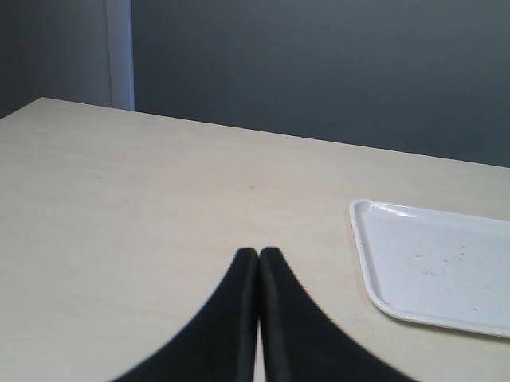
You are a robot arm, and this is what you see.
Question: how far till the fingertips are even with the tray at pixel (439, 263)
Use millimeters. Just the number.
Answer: 278

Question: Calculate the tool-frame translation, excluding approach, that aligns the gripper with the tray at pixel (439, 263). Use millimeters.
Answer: right by 206, then down by 177

